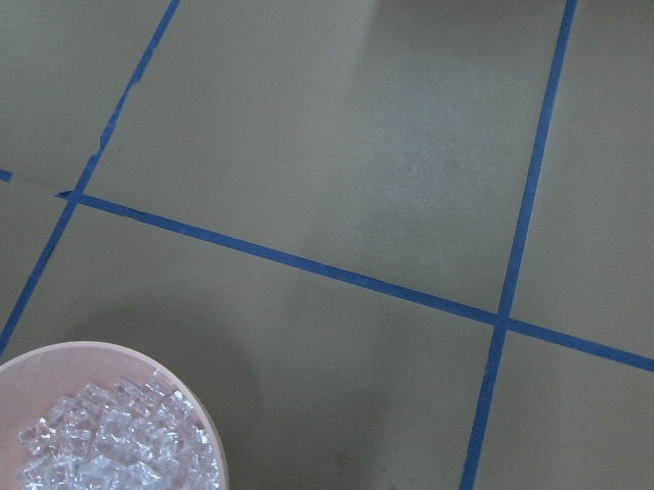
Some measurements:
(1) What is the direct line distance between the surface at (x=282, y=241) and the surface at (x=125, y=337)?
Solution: Estimated: 0.158m.
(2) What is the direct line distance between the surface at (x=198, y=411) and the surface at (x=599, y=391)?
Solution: Estimated: 0.305m.
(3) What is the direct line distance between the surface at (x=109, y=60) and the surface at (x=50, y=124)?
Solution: Estimated: 0.089m.
